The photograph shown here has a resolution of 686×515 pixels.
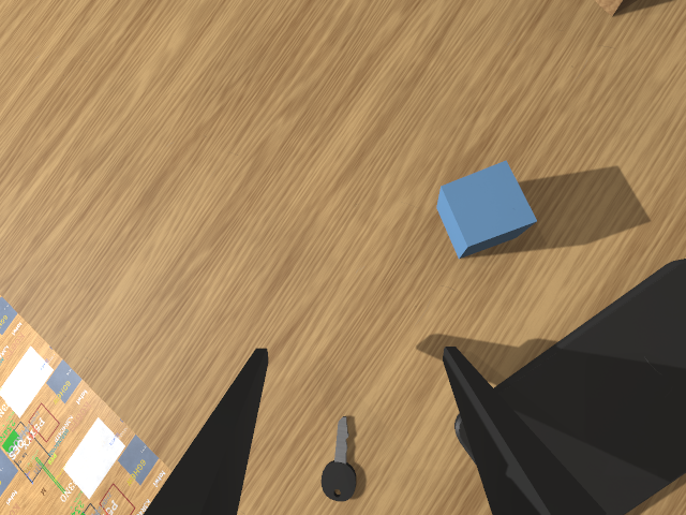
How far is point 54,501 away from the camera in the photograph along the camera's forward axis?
39.57 inches

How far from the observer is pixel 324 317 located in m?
0.207

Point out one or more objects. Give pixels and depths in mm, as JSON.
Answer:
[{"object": "phone", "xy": [654, 384], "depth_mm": 160}, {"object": "cube", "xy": [483, 209], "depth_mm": 165}, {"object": "key", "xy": [340, 469], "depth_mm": 186}]

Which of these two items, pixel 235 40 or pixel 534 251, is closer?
pixel 534 251

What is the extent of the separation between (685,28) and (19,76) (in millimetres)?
499

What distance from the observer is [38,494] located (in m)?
1.020

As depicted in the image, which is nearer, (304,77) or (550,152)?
(550,152)

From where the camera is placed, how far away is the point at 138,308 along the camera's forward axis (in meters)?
0.234

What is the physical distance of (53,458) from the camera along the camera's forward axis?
1.031 meters

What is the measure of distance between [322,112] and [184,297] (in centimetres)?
15.8

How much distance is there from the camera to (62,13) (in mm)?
305

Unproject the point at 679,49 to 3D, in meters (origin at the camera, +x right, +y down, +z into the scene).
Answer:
(0.195, -0.120, 0.193)

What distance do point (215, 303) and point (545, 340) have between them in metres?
0.199

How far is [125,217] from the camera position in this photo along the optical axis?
25.1 centimetres

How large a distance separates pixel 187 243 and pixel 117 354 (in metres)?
0.089

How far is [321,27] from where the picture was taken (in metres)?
0.246

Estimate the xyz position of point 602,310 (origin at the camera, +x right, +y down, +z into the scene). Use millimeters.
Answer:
(136, 28, 174)

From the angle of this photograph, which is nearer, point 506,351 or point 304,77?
point 506,351
